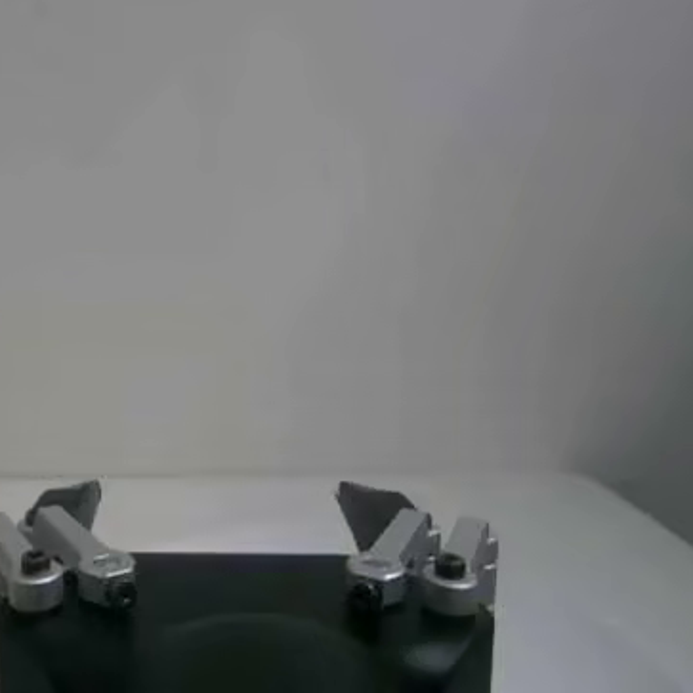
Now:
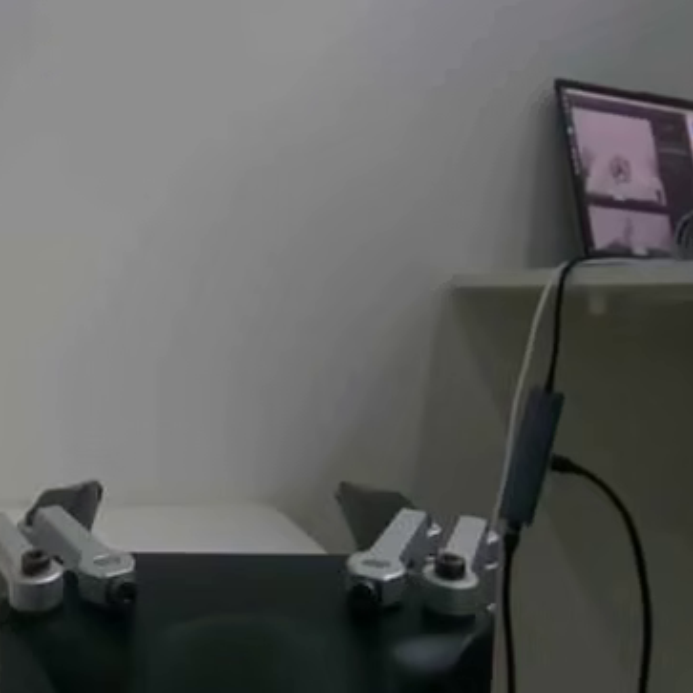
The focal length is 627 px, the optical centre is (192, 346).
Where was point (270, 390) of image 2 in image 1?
[572, 335]
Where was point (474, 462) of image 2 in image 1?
out of view
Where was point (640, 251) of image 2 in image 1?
out of view
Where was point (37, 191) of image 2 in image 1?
[277, 138]
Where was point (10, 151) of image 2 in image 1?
[245, 99]
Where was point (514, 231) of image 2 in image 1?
out of view
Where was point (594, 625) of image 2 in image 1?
out of view
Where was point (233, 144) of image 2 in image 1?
[507, 37]
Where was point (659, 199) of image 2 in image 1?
out of view
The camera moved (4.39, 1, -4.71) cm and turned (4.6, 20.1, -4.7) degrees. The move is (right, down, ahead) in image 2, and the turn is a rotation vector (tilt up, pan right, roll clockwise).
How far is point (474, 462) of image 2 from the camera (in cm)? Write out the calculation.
Same point in image 1: out of view, so can't triangulate
Estimated depth ≈ 78.5 cm
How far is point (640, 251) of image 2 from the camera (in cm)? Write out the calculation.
Same point in image 1: out of view, so can't triangulate
Estimated depth ≈ 74.6 cm
